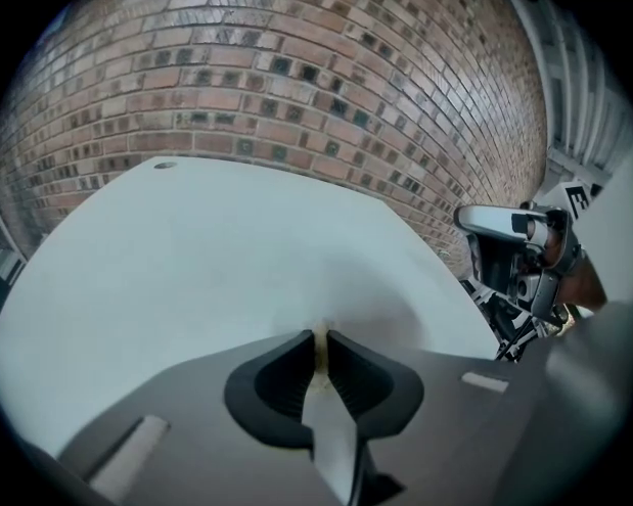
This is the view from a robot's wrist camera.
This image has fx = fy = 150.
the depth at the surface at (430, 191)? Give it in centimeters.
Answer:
62.4
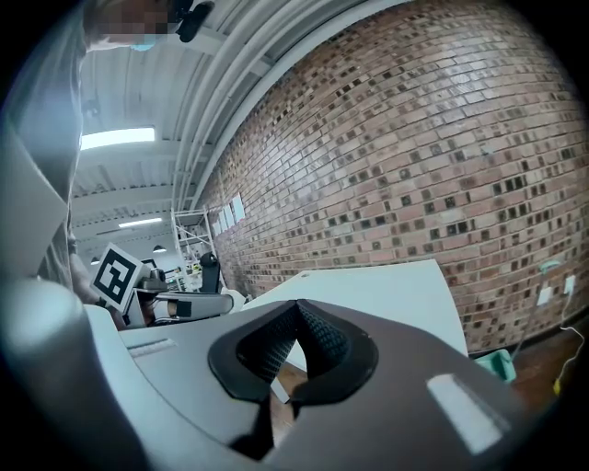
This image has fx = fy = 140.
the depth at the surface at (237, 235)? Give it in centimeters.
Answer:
165.1
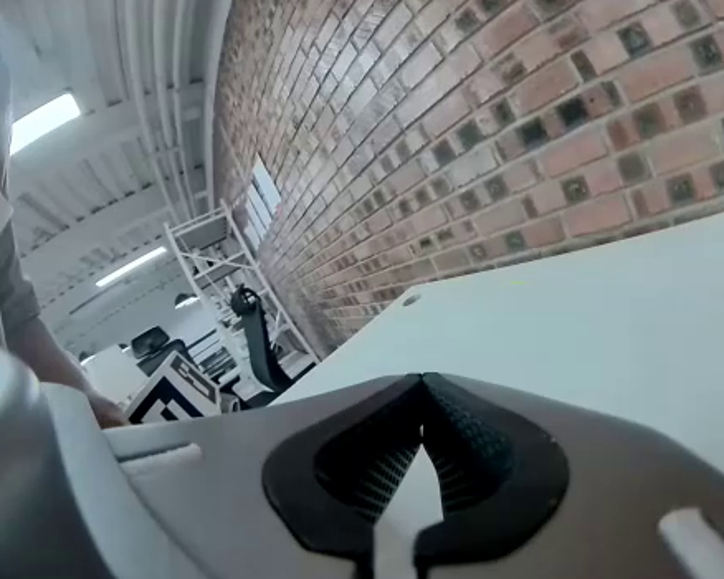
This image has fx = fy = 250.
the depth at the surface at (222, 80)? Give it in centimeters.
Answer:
122.9
